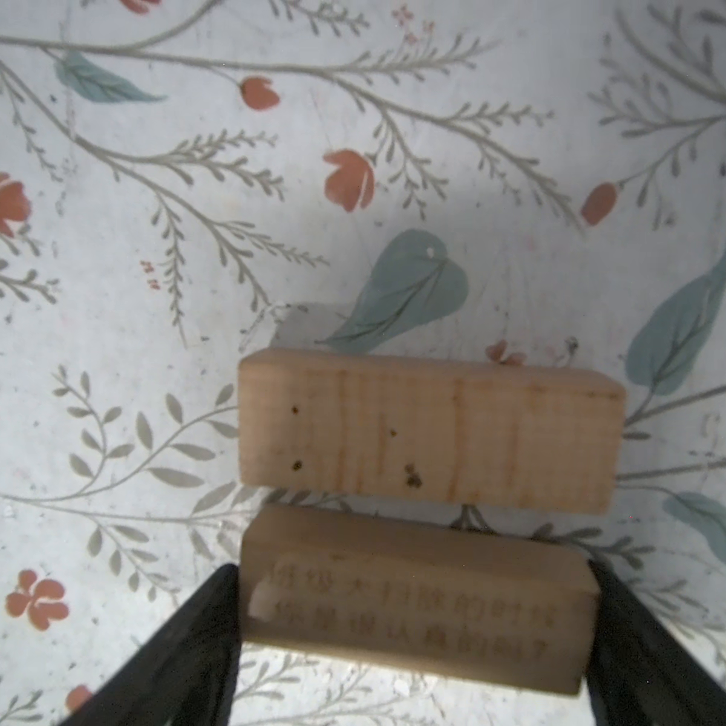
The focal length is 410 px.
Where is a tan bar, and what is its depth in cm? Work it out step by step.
Position in the image: (414, 622)
Endpoints: (239, 570), (595, 625)
Apparent size = √((595 − 239)² + (625 − 570)²) = 360 px
Real size ≈ 7.1 cm
Distance = focal length × real size ÷ apparent size = 410 × 7.1 ÷ 360 = 8.1 cm
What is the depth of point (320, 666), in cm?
10.6
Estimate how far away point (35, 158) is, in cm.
8.9
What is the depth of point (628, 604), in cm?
7.7
